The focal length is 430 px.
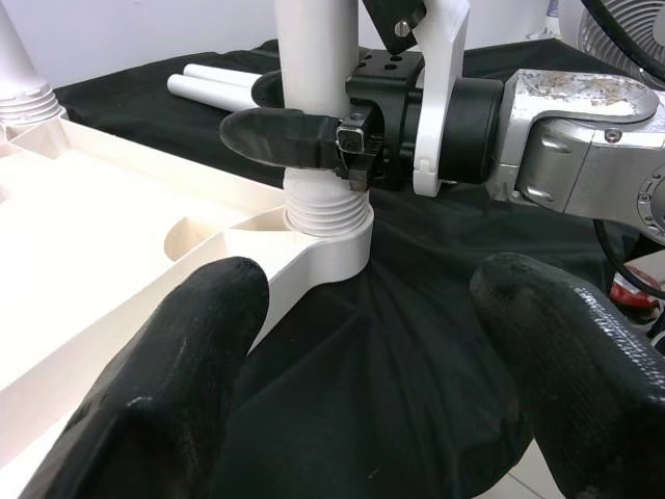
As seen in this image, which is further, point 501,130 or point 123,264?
point 123,264

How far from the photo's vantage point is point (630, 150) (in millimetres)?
154

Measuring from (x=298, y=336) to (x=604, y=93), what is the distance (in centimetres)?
18.0

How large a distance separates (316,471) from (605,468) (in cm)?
13.9

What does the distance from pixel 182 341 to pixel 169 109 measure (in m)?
0.480

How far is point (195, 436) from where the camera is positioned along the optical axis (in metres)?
0.061

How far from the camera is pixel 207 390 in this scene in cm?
6.4

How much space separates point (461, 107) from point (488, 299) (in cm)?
11.0

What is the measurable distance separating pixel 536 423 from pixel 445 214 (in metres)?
0.266

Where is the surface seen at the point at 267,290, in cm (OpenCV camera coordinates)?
(-1.7, 1.0, 10.2)

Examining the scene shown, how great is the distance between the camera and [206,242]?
0.792ft

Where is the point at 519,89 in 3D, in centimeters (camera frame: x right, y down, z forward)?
(7.2, -6.2, 16.6)

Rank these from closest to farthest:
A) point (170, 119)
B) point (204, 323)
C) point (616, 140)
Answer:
point (204, 323) < point (616, 140) < point (170, 119)

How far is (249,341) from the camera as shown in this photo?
0.292 ft

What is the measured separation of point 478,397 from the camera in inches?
7.89

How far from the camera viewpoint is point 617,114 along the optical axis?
154 millimetres

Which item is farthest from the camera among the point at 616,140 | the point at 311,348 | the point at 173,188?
the point at 173,188

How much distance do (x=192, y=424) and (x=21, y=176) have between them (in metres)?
0.373

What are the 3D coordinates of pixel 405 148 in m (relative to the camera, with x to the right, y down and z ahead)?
(0.030, -0.044, 0.184)

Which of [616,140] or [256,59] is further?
[256,59]

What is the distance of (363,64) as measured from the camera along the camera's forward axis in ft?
0.632

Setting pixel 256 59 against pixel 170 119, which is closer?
pixel 170 119

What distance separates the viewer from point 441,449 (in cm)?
18.4
